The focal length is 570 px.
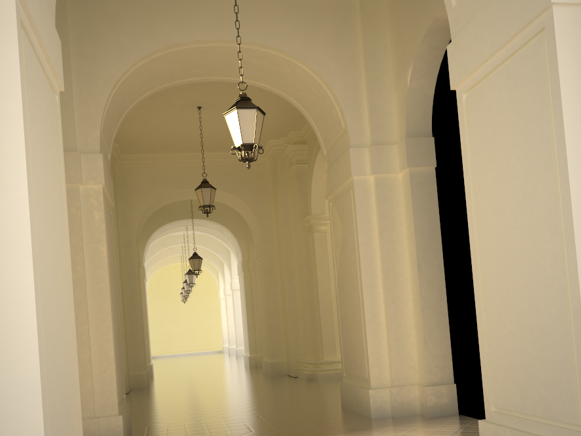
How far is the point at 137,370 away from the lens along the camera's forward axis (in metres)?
15.5

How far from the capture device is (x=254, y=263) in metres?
21.2

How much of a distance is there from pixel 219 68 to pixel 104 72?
201 cm

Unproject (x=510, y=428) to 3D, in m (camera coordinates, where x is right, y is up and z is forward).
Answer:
(1.89, -1.79, 4.74)

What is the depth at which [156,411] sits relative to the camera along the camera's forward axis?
414 inches

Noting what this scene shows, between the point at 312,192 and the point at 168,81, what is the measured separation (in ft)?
20.4

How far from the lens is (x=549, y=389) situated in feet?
14.1

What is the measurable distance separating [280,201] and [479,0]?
11.2m

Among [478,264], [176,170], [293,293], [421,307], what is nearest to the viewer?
[478,264]

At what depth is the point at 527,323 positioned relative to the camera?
460cm

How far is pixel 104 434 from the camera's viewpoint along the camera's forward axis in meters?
7.23

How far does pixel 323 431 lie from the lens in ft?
24.1

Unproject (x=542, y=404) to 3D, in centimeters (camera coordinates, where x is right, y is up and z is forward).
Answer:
(199, -146, 439)

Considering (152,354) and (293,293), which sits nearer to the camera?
(293,293)

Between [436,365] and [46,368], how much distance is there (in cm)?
598

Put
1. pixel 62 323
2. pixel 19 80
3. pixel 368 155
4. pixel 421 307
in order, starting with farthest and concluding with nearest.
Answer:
pixel 368 155 → pixel 421 307 → pixel 62 323 → pixel 19 80

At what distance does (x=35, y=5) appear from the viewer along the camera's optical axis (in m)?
4.08

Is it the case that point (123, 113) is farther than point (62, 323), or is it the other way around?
point (123, 113)

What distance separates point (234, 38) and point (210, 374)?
42.5 ft

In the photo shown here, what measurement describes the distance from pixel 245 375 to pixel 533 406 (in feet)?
44.7

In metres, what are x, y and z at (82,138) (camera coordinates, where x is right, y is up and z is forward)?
(-2.84, 1.08, 8.01)

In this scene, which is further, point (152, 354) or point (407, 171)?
point (152, 354)

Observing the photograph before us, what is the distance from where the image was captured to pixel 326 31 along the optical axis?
9.09 meters
